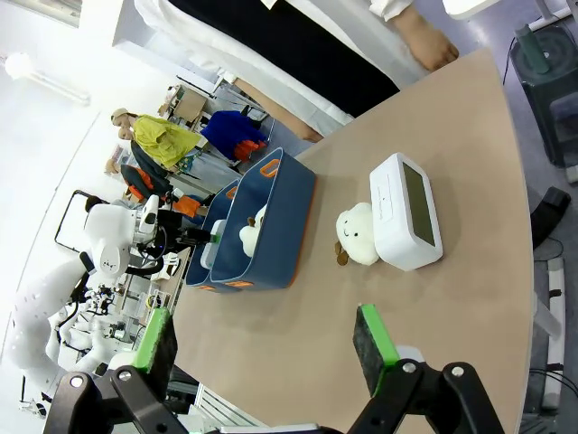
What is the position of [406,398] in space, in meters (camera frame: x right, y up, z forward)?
(0.033, -0.049, 0.079)

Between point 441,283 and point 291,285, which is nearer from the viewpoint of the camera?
point 441,283

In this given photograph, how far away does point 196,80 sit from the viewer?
3537mm

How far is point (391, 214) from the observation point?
0.349 m

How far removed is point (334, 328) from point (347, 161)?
1.010 ft

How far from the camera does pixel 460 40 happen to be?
1583mm

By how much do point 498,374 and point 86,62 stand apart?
16.541ft

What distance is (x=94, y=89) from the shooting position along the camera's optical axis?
3.927 metres

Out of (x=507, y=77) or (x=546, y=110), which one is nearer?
(x=546, y=110)

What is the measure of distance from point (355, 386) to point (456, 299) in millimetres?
171

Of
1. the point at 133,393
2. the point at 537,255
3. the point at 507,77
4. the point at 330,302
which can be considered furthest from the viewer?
the point at 507,77

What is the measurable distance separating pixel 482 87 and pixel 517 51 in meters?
0.629

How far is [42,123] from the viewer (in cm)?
372.9

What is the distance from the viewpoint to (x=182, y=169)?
3372 millimetres

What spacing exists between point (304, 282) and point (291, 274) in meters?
0.039

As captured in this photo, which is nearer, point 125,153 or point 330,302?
point 330,302

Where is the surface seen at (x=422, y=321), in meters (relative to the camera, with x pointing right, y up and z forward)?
(0.151, -0.111, 0.339)

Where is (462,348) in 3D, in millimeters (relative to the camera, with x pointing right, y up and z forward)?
(176, -127, 282)

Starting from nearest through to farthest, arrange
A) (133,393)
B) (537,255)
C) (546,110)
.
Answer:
(133,393) → (546,110) → (537,255)

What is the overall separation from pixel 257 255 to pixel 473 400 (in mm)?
487

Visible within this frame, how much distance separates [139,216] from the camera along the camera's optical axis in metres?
0.715

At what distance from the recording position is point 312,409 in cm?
41.7

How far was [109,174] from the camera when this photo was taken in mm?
4347
